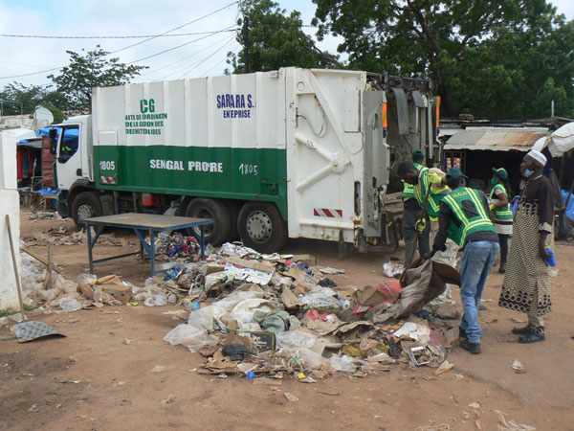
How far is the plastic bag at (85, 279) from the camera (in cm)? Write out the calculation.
Endpoints: (77, 277), (97, 279)
Real span ~ 25.0 cm
Apparent span = sqrt((97 - 77)**2 + (279 - 277)**2) = 20 px
Focal length ~ 580 px
Distance = focal length * real span / apparent span = 580 * 25.0 / 20 = 725.0 cm
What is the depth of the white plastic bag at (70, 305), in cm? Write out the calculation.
Endpoints: (59, 306), (81, 303)
Real span ~ 24.4 cm
Apparent span = sqrt((81 - 59)**2 + (306 - 303)**2) = 22 px
Distance = focal length * real span / apparent span = 580 * 24.4 / 22 = 643.3 cm
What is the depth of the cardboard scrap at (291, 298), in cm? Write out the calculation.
Endpoints: (282, 286), (299, 307)
Real span ~ 28.1 cm
Apparent span = sqrt((299 - 282)**2 + (307 - 286)**2) = 27 px
Distance = focal length * real span / apparent span = 580 * 28.1 / 27 = 603.6 cm
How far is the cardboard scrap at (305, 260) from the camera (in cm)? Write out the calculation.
Endpoints: (292, 259), (316, 260)
Real span ~ 32.9 cm
Apparent span = sqrt((316 - 292)**2 + (260 - 259)**2) = 24 px
Distance = focal length * real span / apparent span = 580 * 32.9 / 24 = 795.1 cm
